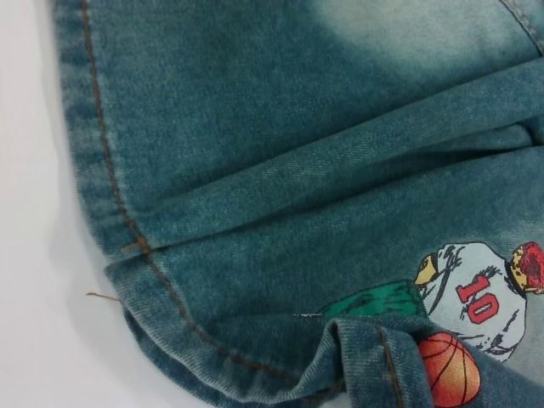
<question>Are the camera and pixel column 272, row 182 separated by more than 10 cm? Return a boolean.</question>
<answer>True</answer>
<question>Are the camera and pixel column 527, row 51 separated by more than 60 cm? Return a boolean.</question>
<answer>False</answer>
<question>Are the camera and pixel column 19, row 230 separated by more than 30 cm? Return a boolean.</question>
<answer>False</answer>
